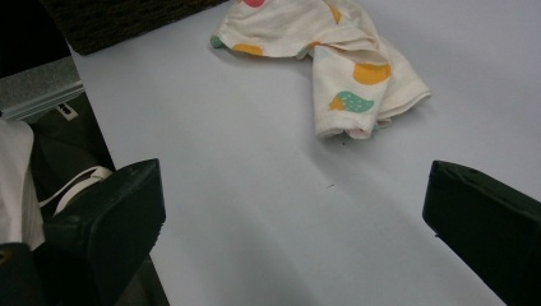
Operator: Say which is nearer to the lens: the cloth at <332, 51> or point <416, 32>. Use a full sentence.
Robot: Between the cloth at <332, 51> and point <416, 32>, the one closer to the camera is the cloth at <332, 51>.
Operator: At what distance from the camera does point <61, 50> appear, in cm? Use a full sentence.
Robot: From where the picture was taken, point <61, 50> is about 132.4 centimetres away.
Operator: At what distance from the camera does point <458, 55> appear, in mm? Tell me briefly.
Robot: Point <458, 55> is at a depth of 257 millimetres.
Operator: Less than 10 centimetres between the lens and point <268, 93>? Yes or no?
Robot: no
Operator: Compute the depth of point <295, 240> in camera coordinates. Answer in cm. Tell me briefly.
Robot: In camera coordinates, point <295, 240> has a depth of 16.5 centimetres.
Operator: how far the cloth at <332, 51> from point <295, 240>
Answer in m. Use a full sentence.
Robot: The Euclidean distance from the cloth at <332, 51> to point <295, 240> measures 0.154 metres.
